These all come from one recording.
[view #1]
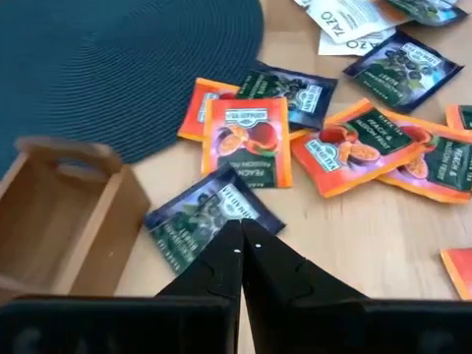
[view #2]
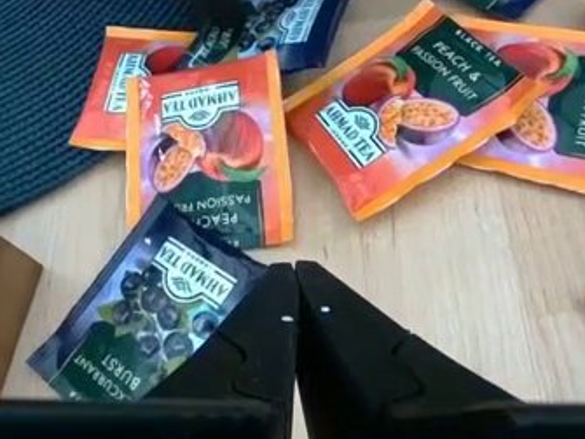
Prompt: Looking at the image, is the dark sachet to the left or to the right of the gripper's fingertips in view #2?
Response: left

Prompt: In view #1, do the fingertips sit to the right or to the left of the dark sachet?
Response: left

